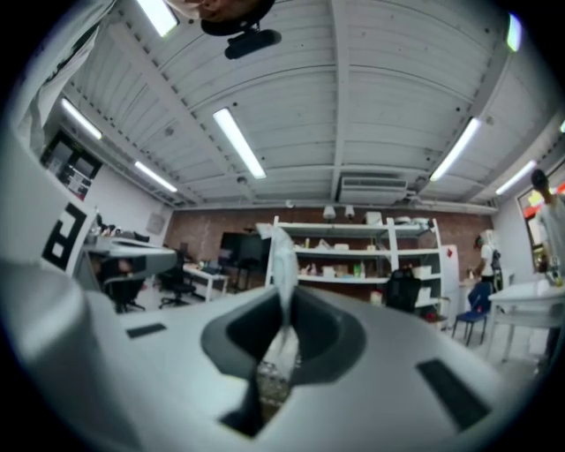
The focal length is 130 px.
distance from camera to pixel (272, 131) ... 1.75 m
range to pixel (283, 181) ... 2.92 m
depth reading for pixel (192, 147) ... 2.08 m
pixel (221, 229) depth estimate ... 3.57 m
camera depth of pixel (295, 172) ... 2.60 m
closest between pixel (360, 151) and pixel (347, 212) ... pixel (360, 151)
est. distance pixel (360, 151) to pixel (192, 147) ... 3.06 m
